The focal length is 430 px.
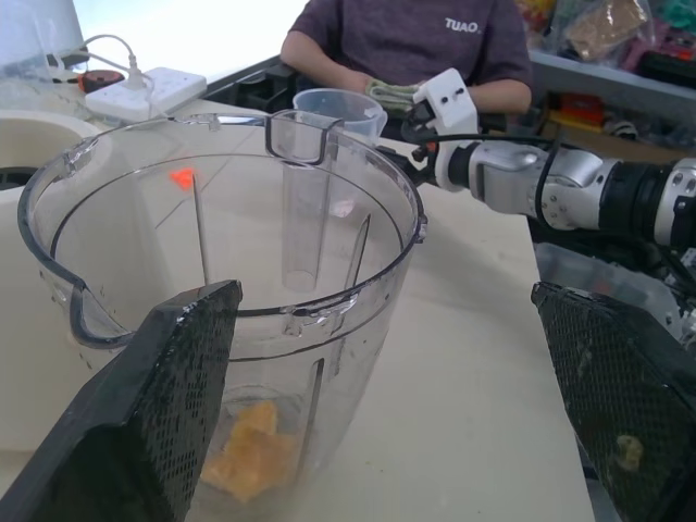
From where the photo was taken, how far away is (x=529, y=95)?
3.130ft

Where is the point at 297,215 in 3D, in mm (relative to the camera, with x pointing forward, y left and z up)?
(219, 24, 24)

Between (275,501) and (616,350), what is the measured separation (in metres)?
0.217

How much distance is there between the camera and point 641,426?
6.5 cm

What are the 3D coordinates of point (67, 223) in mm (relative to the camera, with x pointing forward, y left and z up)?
(143, 93, 13)

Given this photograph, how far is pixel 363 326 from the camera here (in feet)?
0.416

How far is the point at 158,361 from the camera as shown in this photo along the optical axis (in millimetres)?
63

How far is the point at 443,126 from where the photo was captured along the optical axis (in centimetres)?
41.1

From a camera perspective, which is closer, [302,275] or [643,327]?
[643,327]

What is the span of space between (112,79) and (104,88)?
1.61 inches

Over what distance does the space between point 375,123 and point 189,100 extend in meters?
0.348

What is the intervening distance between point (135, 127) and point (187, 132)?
0.89 inches

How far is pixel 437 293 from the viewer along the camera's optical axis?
15.54 inches

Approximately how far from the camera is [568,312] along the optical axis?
86 mm

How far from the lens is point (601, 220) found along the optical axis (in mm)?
333

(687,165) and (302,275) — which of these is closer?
(302,275)

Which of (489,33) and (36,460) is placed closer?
(36,460)

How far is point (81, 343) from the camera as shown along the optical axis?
0.089m

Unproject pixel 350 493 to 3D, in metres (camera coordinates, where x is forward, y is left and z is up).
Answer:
(0.245, -0.004, -0.133)

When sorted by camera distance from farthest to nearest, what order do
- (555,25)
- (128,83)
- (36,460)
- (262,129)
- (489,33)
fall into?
(555,25), (489,33), (128,83), (262,129), (36,460)

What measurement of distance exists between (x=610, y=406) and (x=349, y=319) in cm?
6.4

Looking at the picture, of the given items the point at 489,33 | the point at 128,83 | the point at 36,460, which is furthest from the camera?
the point at 489,33

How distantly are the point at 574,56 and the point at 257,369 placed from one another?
141.0cm
